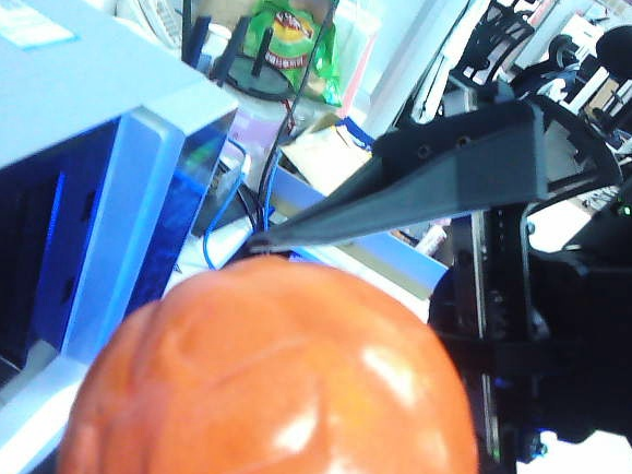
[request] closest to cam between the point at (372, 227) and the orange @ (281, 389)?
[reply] The orange @ (281, 389).
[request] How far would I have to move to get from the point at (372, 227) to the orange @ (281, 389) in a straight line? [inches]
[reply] 2.4 in.
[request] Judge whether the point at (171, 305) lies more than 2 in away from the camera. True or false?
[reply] True.
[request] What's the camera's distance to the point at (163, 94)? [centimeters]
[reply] 30.0 cm.
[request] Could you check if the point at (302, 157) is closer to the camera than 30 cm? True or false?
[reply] False.
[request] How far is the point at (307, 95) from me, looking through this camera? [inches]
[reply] 35.5 in.
